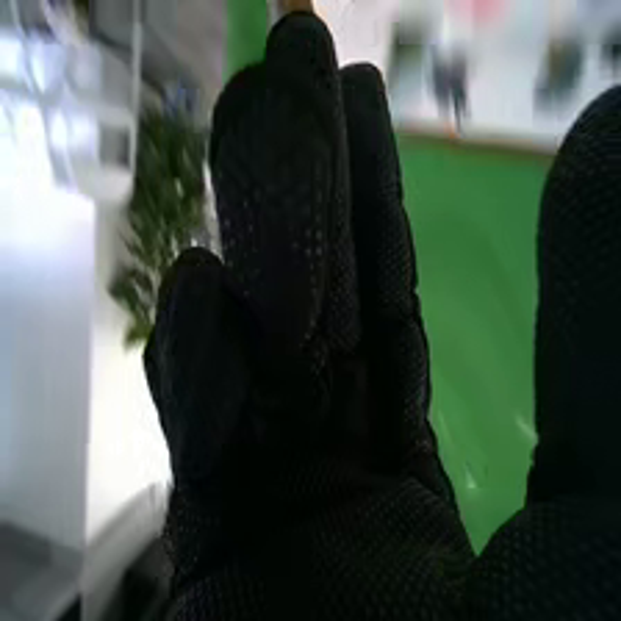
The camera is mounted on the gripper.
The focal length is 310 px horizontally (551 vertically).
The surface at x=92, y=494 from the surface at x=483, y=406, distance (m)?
about 2.753 metres
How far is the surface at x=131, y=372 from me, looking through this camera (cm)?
about 270.4 centimetres
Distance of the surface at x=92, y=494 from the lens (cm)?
about 243.2 centimetres
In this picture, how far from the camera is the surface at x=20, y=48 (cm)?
about 216.9 centimetres
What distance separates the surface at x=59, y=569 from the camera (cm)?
about 242.6 centimetres
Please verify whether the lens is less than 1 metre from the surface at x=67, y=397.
no
